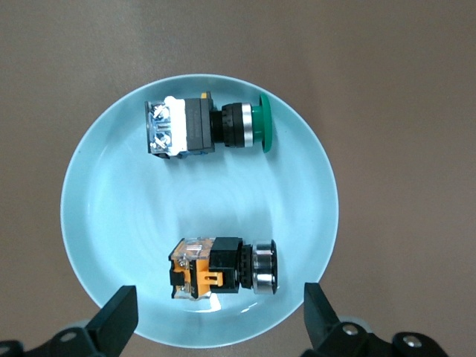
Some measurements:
In image coordinates where y increases downward, which object has the smaller y value: the green-capped switch seen at 207,125 or the orange switch seen at 222,268?
the green-capped switch
If someone viewed this photo upside down, would the green-capped switch seen at 207,125 look lower than the orange switch seen at 222,268 to them?
yes
